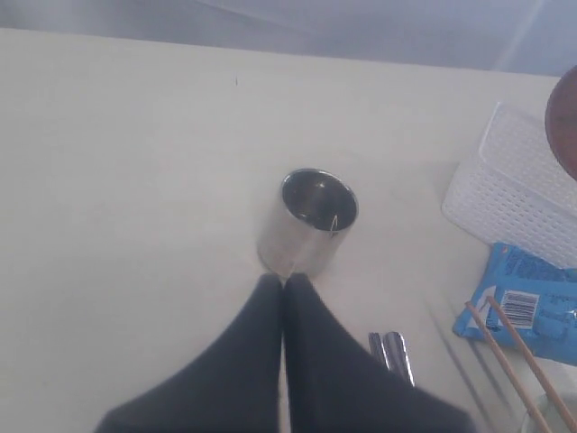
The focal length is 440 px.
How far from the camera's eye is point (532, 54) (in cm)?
113.6

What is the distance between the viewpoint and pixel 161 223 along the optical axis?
40.8 centimetres

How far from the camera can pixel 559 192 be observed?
22.39 inches

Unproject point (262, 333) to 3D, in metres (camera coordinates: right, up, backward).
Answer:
(-0.004, -0.025, -0.083)

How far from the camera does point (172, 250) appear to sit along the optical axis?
15.39 inches

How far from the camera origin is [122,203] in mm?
413

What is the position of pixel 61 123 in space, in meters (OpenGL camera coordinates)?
(-0.234, 0.077, -0.467)

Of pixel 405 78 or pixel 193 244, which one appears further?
pixel 405 78

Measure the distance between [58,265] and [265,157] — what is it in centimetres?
24.2

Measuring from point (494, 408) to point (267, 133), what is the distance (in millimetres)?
363

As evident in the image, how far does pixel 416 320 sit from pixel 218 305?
0.179 m

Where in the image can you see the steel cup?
(308, 221)

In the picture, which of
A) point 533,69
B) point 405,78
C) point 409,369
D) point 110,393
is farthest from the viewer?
point 533,69

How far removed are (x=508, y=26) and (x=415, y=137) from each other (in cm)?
62.7

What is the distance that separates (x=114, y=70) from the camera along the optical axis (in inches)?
21.72

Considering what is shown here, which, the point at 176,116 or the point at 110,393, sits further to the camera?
the point at 176,116

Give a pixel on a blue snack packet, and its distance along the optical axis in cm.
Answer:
[523,297], 38.2 cm

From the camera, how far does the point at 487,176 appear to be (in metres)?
0.474

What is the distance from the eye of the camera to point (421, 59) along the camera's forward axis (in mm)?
1036
